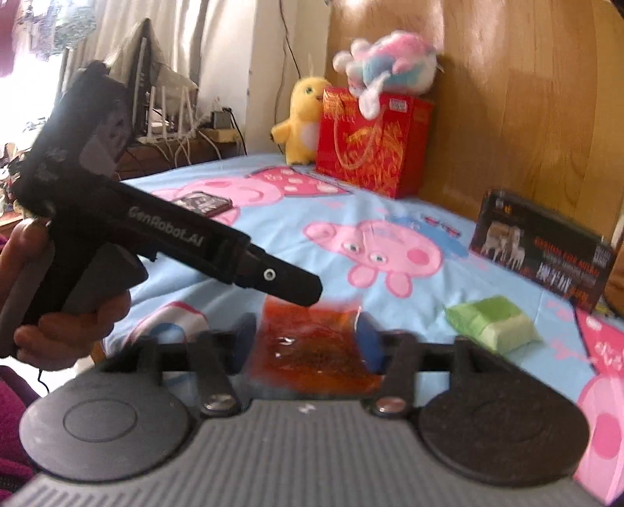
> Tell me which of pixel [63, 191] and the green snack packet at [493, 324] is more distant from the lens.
The green snack packet at [493, 324].
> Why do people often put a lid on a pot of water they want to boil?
To trap heat so it boils faster
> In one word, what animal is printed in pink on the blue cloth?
Pig
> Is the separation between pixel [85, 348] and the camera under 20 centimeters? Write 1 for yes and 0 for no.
1
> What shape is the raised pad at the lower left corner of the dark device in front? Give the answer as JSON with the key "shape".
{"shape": "round"}
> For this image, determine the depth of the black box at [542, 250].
Approximately 25.4 centimeters.
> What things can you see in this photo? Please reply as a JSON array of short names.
["hand", "black gripper", "bed", "patterned bedsheet", "orange packet", "green packet", "black box", "red gift bag", "yellow plush toy", "multicoloured plush toy", "curtain", "wooden headboard"]
